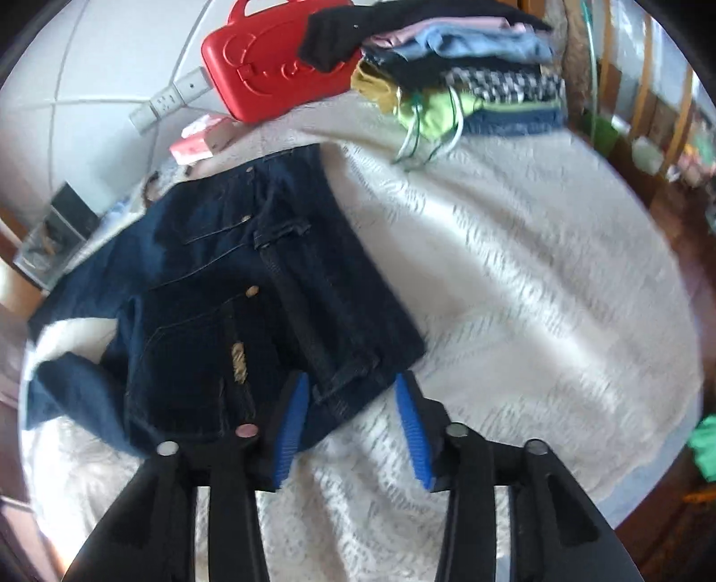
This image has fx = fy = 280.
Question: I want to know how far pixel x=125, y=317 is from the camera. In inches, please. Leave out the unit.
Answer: 9.0

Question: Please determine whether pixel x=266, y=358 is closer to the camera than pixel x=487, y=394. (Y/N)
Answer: N.

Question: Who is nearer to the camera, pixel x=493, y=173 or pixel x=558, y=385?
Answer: pixel x=558, y=385

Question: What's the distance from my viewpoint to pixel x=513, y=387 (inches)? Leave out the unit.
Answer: 5.9

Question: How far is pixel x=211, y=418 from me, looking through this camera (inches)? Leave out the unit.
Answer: 5.9

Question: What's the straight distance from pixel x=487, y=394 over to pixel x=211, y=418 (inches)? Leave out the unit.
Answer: 7.0

